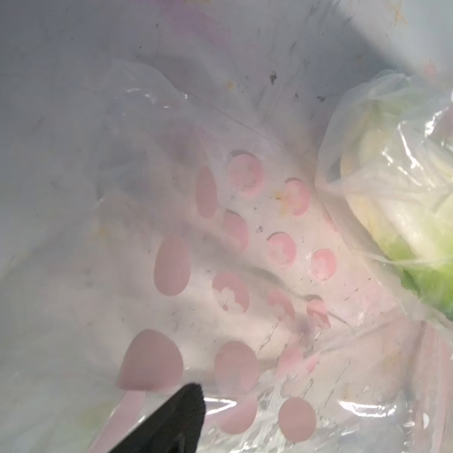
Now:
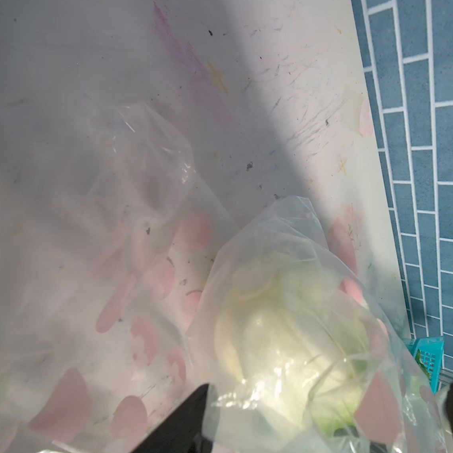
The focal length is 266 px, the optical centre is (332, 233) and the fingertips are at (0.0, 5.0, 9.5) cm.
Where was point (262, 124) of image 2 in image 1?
[265, 16]
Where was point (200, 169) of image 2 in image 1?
[221, 108]
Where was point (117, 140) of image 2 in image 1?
[128, 116]
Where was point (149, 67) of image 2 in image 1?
[114, 20]
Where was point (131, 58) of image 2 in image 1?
[95, 21]
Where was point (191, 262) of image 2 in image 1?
[258, 207]
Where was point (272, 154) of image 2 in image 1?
[294, 49]
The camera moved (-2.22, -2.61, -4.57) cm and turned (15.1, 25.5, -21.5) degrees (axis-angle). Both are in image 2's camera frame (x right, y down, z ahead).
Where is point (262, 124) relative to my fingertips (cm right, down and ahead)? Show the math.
Same point in image 1: (265, 16)
Lens distortion: small
With the camera's turn undone = (265, 16) rotated by (-15.1, -25.5, 21.5) degrees = (221, 62)
Parallax in y = 62 - 124 = -62 px
Pixels from centre = 62 - 233 = -171 px
Depth = (focal length * move down - pixels from centre * move ahead) / parallax = (266 * (-2.61) - (-171) * (-4.57)) / (-62) = (-694.26 - 781.47) / (-62) = -1475.73 / (-62) = 23.8 cm
Right of the camera ~ -6.3 cm
Down from the camera ~ -9.2 cm
Offset = (right, down, depth) - fingertips = (-6.3, -9.2, 23.8) - (0.0, 5.0, 9.5) = (-6.3, -14.2, 14.3) cm
Between the fingers? no
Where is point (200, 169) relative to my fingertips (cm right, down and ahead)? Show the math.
Same point in image 1: (221, 108)
Lens distortion: small
With the camera's turn undone = (221, 108) rotated by (-15.1, -25.5, 21.5) degrees = (126, 103)
Parallax in x = 126 - 200 = -74 px
Pixels from centre = 126 - 332 = -206 px
Depth = (focal length * move right - pixels from centre * move ahead) / parallax = (266 * (-2.22) - (-206) * (-4.57)) / (-74) = (-590.52 - 941.42) / (-74) = -1531.94 / (-74) = 20.7 cm
Right of the camera ~ -10.2 cm
Down from the camera ~ -4.6 cm
Offset = (right, down, depth) - fingertips = (-10.2, -4.6, 20.7) - (0.0, 5.0, 9.5) = (-10.2, -9.6, 11.2) cm
Between the fingers? no
